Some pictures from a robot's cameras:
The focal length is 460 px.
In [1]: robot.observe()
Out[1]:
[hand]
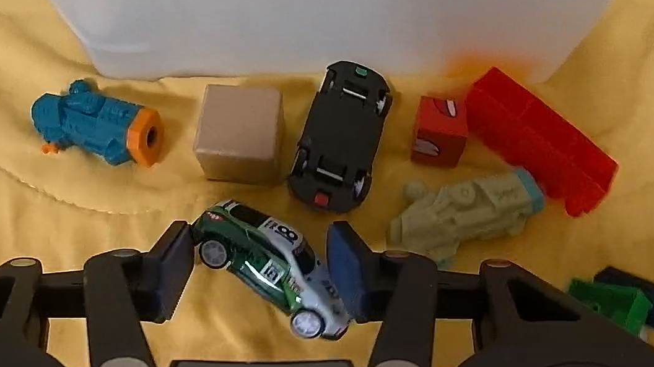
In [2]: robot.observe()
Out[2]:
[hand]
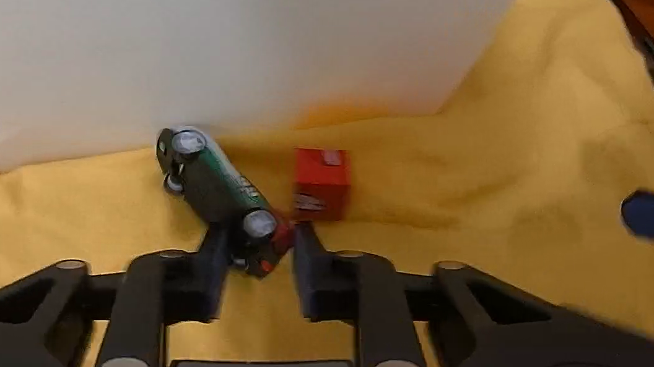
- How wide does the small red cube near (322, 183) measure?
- The width across the small red cube near (322, 183) works out to 0.021 meters.
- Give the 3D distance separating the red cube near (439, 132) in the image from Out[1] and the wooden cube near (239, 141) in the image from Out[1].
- The actual distance between the red cube near (439, 132) in the image from Out[1] and the wooden cube near (239, 141) in the image from Out[1] is close to 0.079 meters.
